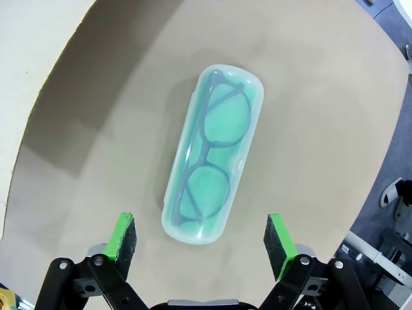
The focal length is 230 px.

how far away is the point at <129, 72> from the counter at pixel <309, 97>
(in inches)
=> 7.3 inches.
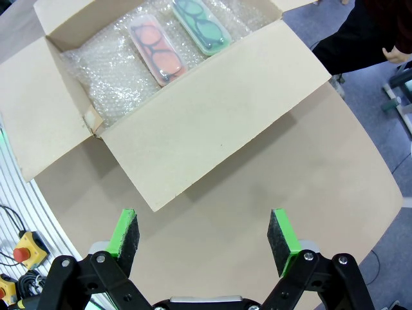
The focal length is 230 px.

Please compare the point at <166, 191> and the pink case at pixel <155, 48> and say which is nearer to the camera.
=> The point at <166, 191>.
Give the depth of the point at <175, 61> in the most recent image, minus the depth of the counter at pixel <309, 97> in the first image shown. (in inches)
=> 7.1 inches.
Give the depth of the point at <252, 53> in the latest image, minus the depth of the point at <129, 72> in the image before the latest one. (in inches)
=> 4.8 inches.
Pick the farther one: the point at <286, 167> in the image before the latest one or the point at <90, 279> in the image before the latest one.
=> The point at <286, 167> in the image before the latest one.
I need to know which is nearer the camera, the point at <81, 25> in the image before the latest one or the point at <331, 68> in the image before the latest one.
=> The point at <81, 25> in the image before the latest one.
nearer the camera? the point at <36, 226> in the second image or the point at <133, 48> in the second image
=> The point at <133, 48> in the second image.
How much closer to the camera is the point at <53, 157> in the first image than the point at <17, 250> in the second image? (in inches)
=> 8.5 inches.
